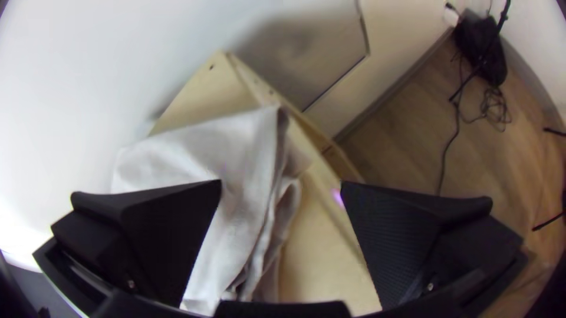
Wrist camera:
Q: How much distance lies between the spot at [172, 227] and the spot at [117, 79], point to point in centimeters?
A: roughly 27.9 centimeters
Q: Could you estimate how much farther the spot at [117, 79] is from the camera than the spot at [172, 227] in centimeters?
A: roughly 15.4 centimeters
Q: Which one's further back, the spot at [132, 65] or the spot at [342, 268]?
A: the spot at [132, 65]
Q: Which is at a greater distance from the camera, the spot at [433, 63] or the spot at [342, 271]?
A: the spot at [433, 63]
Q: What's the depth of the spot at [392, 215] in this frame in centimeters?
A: roughly 6.2 centimeters
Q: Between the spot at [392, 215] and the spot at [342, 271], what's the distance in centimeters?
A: roughly 8.3 centimeters
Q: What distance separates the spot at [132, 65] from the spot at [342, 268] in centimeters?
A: roughly 33.7 centimeters
